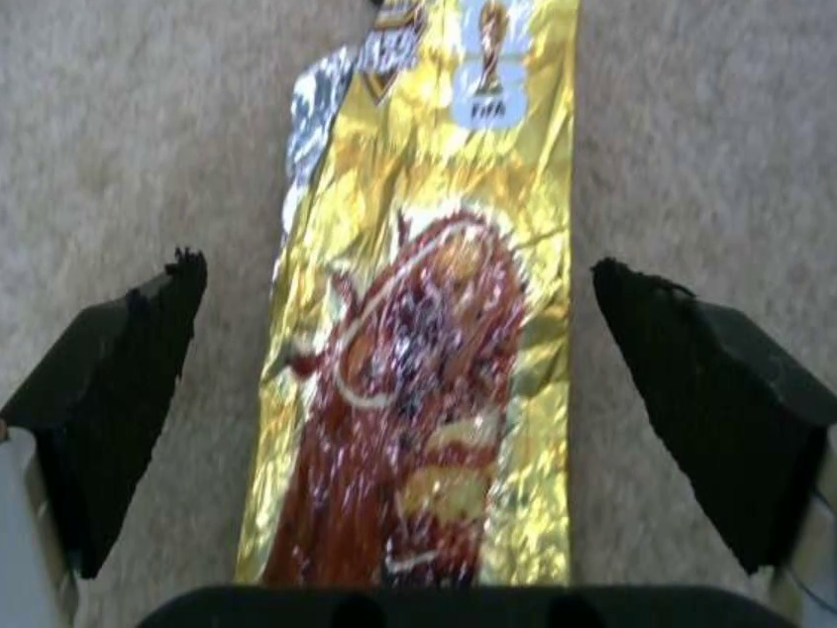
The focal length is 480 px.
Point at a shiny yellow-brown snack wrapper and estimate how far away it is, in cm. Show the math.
Pixel: (411, 461)
Opposite edges: (283, 249), (570, 255)
Span in pixels = sqrt((570 - 283)^2 + (255 - 249)^2) = 287 px
Real span ≈ 7.1 cm
Distance = focal length * real span / span in pixels = 480 * 7.1 / 287 = 11.9 cm
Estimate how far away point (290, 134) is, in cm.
13.1
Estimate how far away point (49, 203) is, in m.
0.13
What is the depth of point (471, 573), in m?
0.10
